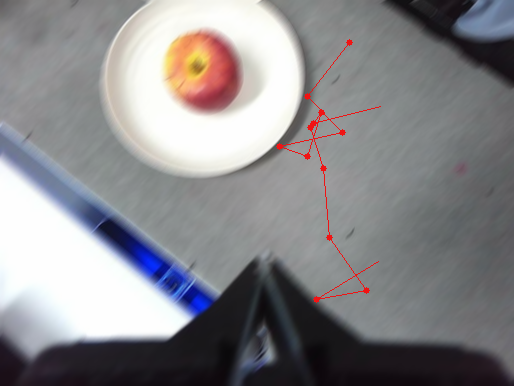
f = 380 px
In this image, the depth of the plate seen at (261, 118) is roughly 39.0 cm.
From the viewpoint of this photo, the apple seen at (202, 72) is 34.4 cm away.
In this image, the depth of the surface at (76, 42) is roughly 41.7 cm.
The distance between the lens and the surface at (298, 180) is 38.8 cm.
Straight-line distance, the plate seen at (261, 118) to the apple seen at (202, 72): 7.9 cm.
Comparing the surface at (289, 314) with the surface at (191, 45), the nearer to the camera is the surface at (289, 314).
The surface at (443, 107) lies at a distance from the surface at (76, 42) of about 39.9 cm.
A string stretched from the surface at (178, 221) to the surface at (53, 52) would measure 23.1 cm.
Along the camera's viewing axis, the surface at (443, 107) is 39.7 cm out.
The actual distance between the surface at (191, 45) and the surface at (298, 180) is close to 16.3 cm.
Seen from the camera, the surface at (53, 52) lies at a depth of 41.5 cm.
